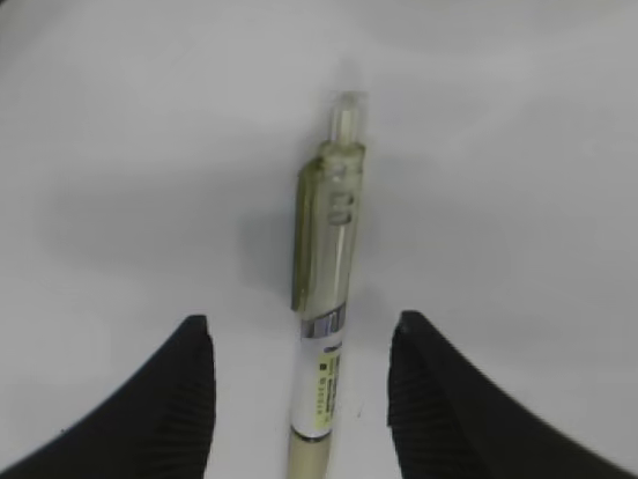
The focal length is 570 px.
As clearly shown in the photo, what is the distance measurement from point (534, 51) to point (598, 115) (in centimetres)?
2.1

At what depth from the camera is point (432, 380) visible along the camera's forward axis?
9.1 centimetres

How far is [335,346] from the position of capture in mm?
151

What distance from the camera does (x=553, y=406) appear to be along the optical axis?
161mm

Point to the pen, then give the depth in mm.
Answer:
(325, 303), 147 mm

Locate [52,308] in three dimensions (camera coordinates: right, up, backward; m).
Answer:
(-0.078, -0.020, -0.166)

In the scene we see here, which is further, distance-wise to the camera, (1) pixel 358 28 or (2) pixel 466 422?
(1) pixel 358 28

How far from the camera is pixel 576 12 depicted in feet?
0.40

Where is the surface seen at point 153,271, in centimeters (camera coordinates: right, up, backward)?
(-4.6, -0.9, -15.7)

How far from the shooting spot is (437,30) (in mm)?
126

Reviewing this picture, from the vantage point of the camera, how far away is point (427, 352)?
9.9 centimetres

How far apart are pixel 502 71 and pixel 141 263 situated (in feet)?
0.34

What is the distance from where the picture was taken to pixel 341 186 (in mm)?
135

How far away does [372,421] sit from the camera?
0.17m

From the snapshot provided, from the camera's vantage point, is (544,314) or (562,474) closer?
(562,474)

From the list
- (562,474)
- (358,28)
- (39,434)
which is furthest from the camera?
(39,434)

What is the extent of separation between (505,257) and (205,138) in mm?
81

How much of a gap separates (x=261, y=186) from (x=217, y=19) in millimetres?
41
